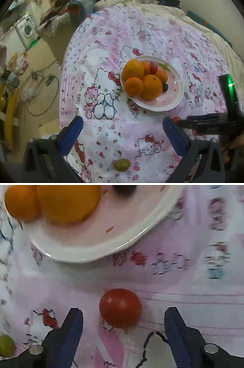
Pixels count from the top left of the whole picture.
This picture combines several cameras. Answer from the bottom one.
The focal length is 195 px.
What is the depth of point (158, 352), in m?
0.137
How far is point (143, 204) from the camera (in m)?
0.156
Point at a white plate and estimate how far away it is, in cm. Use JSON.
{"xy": [162, 204], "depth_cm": 13.0}
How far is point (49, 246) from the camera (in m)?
0.172
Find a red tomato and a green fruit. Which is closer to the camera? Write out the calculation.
Red tomato: pixel (120, 308), depth ≈ 13.8 cm
Green fruit: pixel (4, 345), depth ≈ 18.5 cm
Comparison: 13.8 < 18.5
Closer: red tomato
